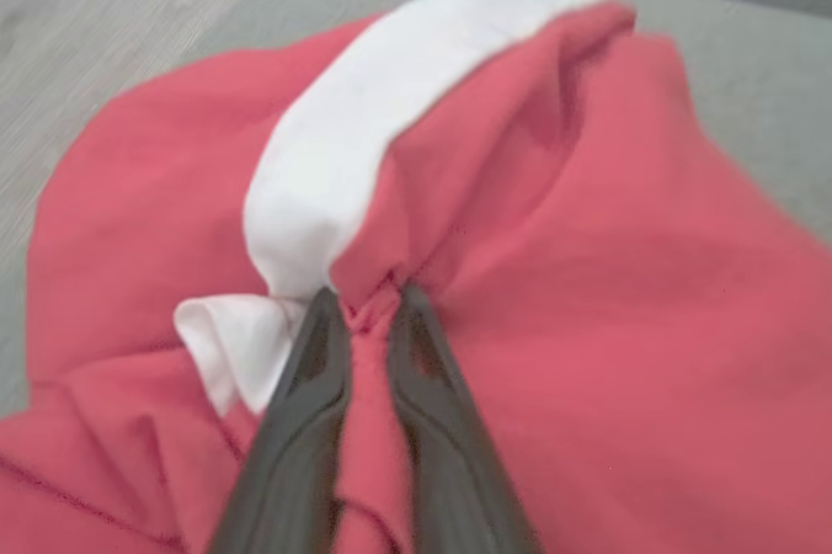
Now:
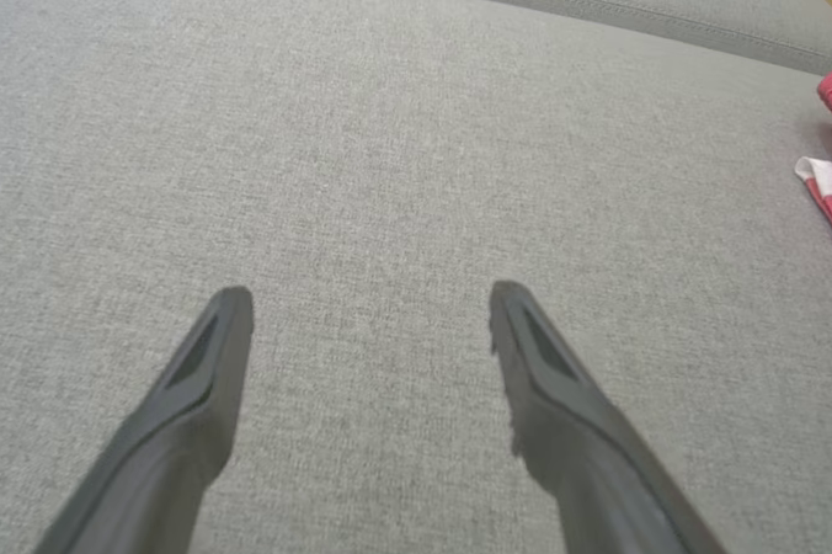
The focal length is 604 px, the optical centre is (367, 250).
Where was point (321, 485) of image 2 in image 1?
out of view
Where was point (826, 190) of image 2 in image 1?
out of view
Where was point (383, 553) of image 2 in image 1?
out of view
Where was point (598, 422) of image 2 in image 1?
on the gripper
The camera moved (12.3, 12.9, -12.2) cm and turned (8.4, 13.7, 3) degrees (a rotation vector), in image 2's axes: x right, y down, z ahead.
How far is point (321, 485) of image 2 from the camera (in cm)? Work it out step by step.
In image 1: out of view, so can't triangulate
Depth by eye ~ 14.9 cm
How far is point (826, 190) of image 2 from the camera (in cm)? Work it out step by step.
In image 1: out of view, so can't triangulate
Depth by eye ~ 25.4 cm
